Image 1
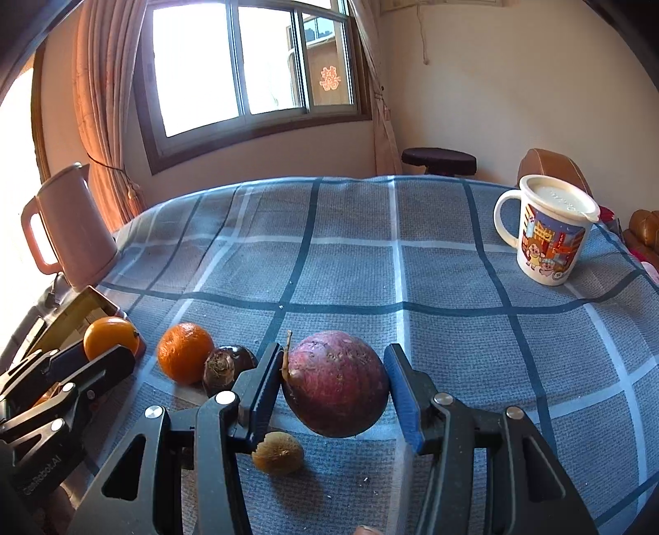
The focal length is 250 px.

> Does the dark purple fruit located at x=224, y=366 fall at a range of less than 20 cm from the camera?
Yes.
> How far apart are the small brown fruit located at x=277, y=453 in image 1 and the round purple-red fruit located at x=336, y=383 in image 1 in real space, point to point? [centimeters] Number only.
5.7
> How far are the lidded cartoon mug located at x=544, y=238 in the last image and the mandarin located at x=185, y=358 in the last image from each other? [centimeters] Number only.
31.9
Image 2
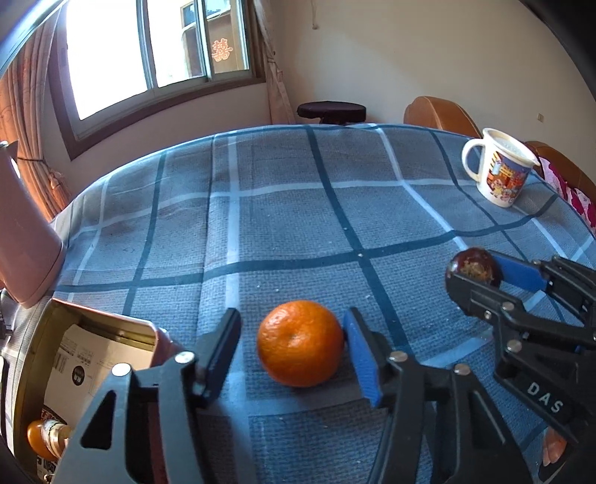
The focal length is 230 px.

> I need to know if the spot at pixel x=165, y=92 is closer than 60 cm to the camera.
No.
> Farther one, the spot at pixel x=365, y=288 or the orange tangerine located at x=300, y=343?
spot at pixel x=365, y=288
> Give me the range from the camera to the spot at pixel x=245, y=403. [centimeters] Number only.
10.5
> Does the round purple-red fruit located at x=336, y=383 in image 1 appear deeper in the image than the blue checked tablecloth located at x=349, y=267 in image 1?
No.
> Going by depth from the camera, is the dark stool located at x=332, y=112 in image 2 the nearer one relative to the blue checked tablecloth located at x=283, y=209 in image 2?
No.
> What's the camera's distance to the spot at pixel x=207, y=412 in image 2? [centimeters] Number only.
10.1
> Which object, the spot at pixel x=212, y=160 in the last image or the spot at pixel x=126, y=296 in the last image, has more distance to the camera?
spot at pixel x=212, y=160 in the last image
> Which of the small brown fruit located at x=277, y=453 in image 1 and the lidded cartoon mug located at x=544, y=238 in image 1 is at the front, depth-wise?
small brown fruit
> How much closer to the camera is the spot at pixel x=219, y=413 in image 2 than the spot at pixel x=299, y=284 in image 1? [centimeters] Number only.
14.4
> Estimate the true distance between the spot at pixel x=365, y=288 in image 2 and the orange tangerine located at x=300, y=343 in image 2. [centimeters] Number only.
7.8
